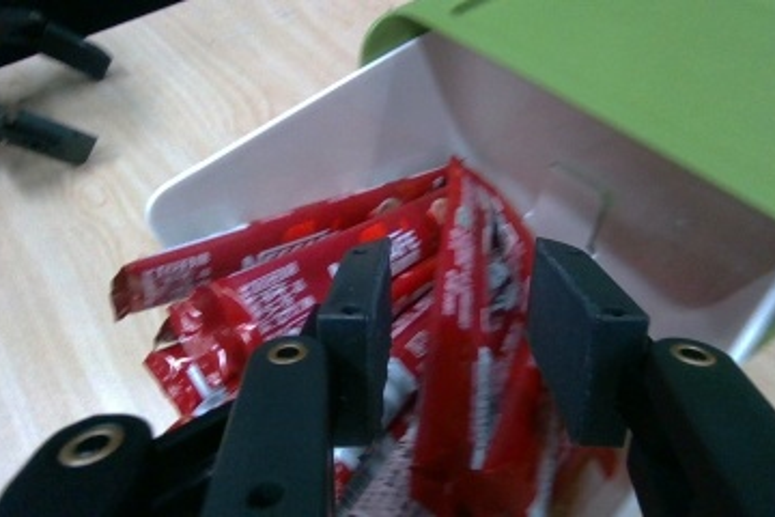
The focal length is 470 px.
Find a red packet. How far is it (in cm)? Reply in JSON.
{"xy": [160, 276], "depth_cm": 13.7}
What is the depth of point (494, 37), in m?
0.145
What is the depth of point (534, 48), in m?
0.148
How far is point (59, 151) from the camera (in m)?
0.283
